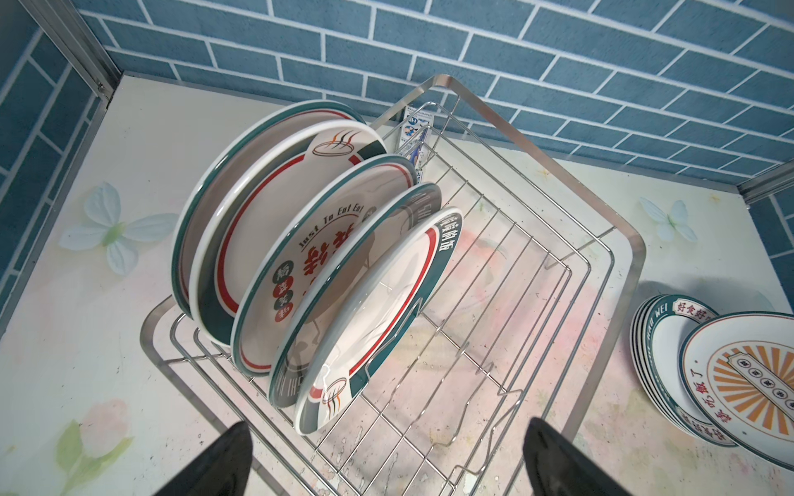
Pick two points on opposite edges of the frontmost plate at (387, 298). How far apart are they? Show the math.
Physical size ≈ 16.8 cm
Edge pixels: (295, 427), (451, 207)
Size in the image = sqrt((451 - 295)^2 + (427 - 207)^2) = 270 px
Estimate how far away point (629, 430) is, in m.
0.359
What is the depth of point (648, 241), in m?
0.472
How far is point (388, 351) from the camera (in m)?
0.304
